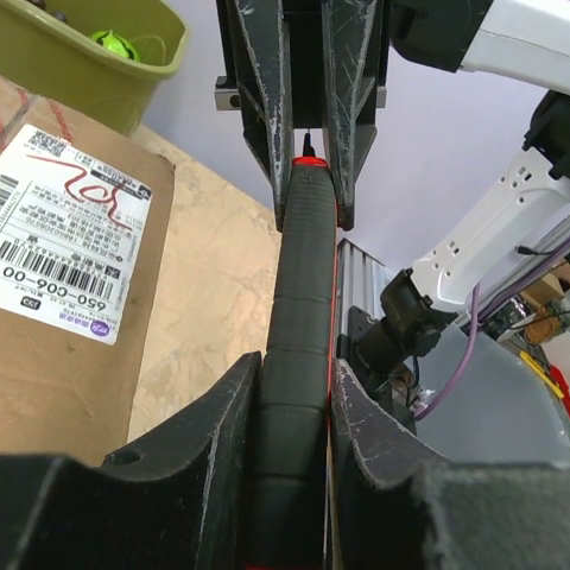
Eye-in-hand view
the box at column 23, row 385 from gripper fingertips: 9.9 cm
